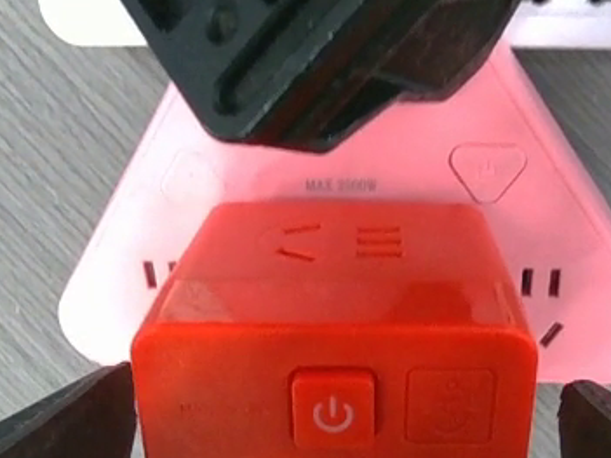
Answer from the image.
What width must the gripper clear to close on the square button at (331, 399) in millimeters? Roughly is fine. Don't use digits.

thirteen millimetres

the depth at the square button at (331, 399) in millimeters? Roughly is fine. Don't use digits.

one hundred fifteen millimetres

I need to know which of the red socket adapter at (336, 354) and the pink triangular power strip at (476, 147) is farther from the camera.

the pink triangular power strip

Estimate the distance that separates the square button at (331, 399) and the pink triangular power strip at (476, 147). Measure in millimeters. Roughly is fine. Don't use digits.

seventy-seven millimetres

